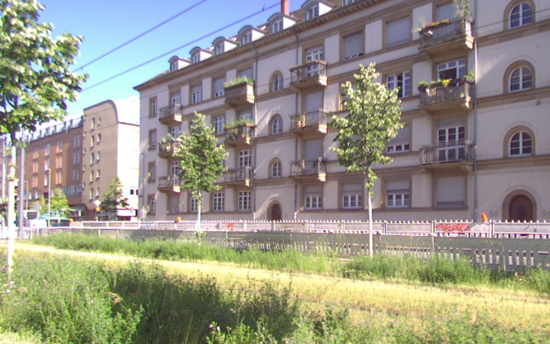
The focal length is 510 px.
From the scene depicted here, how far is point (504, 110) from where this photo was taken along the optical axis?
2438 centimetres

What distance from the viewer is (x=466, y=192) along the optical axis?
2562 centimetres

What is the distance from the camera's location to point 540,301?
938cm

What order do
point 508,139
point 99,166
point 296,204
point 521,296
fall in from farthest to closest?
point 99,166, point 296,204, point 508,139, point 521,296

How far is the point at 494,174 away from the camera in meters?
24.5

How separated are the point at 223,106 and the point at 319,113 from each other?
11418 mm

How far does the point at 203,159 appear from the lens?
24.1 metres

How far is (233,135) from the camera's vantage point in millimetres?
41377

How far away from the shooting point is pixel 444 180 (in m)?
26.9

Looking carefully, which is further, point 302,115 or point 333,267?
point 302,115

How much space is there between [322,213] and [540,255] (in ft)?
71.4

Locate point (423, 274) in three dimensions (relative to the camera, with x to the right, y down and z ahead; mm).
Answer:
(3687, 2482, 12152)

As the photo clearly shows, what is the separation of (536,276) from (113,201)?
6536 cm

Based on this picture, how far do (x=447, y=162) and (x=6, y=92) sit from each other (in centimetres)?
2238

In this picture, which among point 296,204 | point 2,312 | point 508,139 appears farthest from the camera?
point 296,204

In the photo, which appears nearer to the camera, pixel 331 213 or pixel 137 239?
pixel 137 239

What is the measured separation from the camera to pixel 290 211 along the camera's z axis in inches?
1429

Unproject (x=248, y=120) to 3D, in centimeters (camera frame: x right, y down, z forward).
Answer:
(-195, -394, 4134)

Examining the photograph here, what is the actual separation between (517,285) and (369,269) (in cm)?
390

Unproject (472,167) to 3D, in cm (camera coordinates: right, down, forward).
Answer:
(1024, -29, 2526)

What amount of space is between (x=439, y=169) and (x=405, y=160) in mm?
2920

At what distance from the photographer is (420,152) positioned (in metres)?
28.2

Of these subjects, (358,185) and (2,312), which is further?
(358,185)
